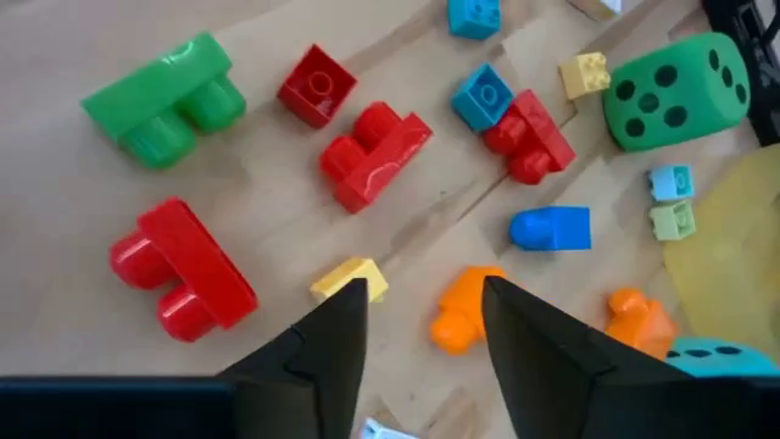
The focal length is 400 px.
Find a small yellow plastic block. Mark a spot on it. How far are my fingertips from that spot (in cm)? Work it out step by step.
Where the fingertips would meet: at (429, 292), depth ≈ 11.0 cm
Small yellow plastic block: at (583, 72), depth ≈ 32.6 cm
Forward = object depth − fingertip depth = 32.6 − 11.0 = 21.6 cm
Right of the fingertips ≈ 14.8 cm
Down from the fingertips ≈ -14.5 cm
Total distance = √(forward² + right² + down²) = √(21.6² + 14.8² + (-14.5)²) = 29.9 cm
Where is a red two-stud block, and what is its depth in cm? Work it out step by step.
Location: (168, 251)
Opposite edges: (137, 221), (218, 324)
Apparent span = √((218 − 137)² + (324 − 221)²) = 131 px
Actual span ≈ 5.6 cm
Depth = focal length × actual span ÷ apparent span = 400 × 5.6 ÷ 131 = 17.1 cm
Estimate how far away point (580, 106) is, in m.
0.349
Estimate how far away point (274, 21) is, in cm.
23.2
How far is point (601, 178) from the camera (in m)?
0.354
